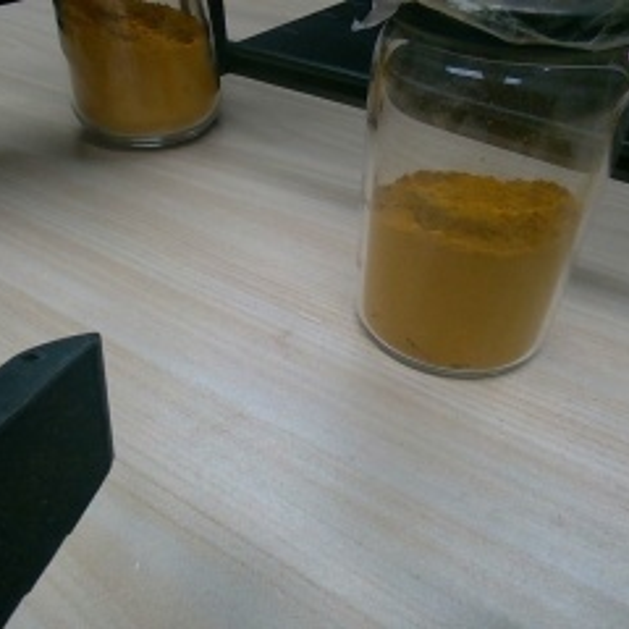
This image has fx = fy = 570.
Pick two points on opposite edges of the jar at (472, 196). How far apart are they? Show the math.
True size: about 5.3 cm
Opposite edges: (365, 177), (584, 217)
Size in pixels = sqrt((584 - 365)^2 + (217 - 177)^2) = 223 px
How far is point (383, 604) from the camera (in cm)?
11.2
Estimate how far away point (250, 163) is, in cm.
24.6
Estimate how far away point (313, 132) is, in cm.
27.2
